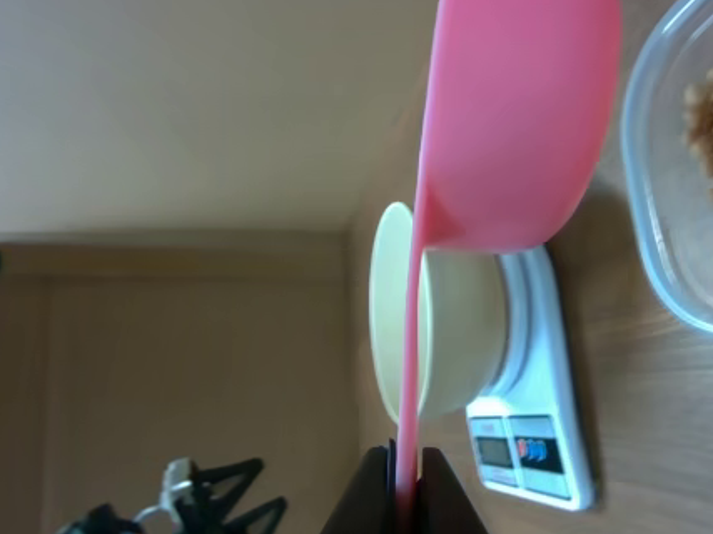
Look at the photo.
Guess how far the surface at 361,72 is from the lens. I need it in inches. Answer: Somewhere near 27.2 in.
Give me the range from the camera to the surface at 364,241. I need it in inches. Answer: Maybe 40.4 in.
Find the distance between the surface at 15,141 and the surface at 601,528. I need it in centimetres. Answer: 88.8 cm
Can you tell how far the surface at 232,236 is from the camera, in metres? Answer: 1.217 m from the camera.
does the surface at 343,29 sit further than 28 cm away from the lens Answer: yes
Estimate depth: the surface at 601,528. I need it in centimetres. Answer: I'd say 32.2 cm.
